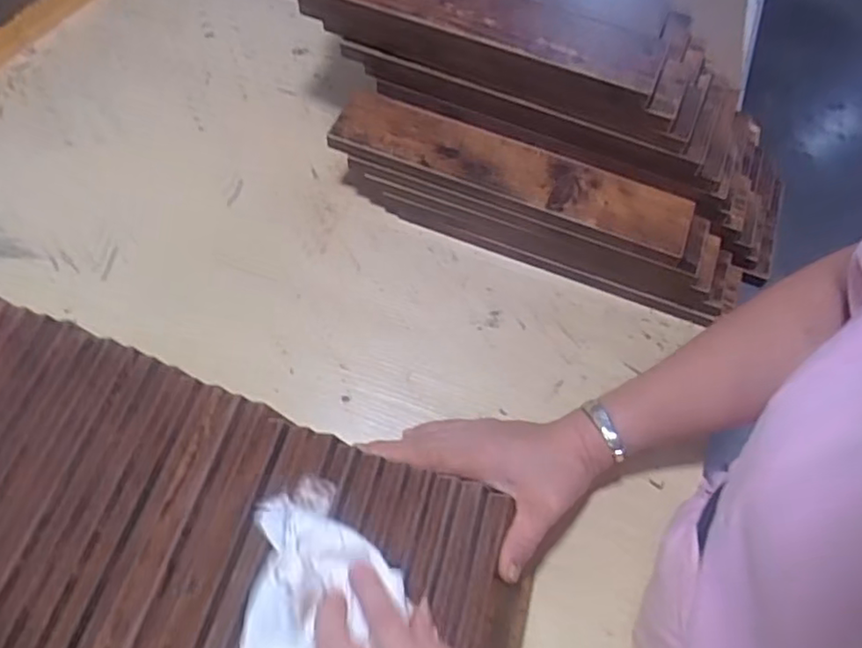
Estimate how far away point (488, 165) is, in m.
0.544
